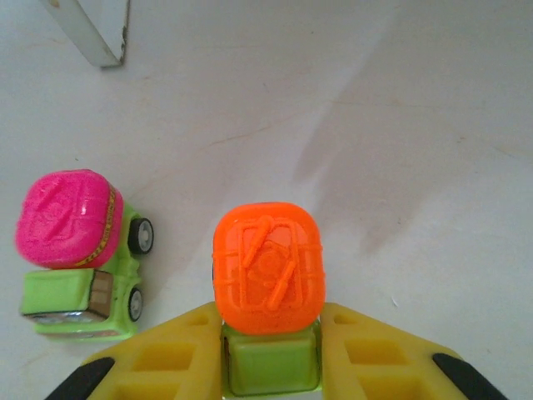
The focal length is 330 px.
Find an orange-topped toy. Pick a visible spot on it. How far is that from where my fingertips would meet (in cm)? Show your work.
Where the fingertips would meet: pixel (272, 321), depth ≈ 9.4 cm
Orange-topped toy: pixel (269, 283), depth ≈ 7.0 cm
Forward = object depth - fingertip depth = 7.0 - 9.4 = -2.4 cm
Right of the fingertips ≈ -0.1 cm
Down from the fingertips ≈ -1.7 cm
Straight-line distance = √(forward² + right² + down²) = √((-2.4)² + (-0.1)² + (-1.7)²) = 2.9 cm
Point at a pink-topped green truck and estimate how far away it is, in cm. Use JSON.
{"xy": [78, 231], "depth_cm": 9.0}
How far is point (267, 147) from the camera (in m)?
0.131
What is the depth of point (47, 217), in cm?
9.1
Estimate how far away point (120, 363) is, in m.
0.061
